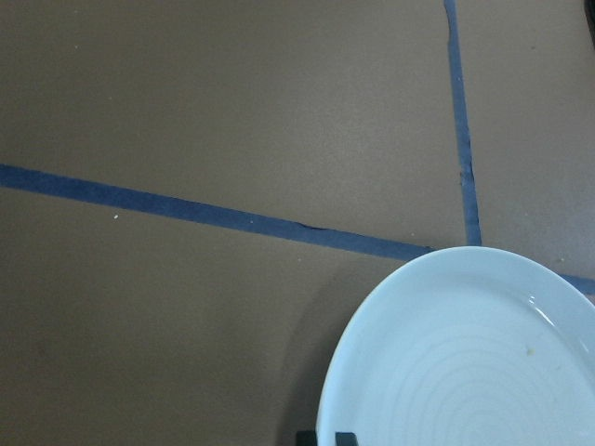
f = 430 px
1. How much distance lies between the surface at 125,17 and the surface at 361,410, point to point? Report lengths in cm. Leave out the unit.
22.6
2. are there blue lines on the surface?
yes, there are
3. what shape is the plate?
it looks round, though part of it is cut off by the frame.
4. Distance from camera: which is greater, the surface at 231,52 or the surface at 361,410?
surface at 231,52
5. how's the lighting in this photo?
it's fairly dim, with the left side darker than the right.
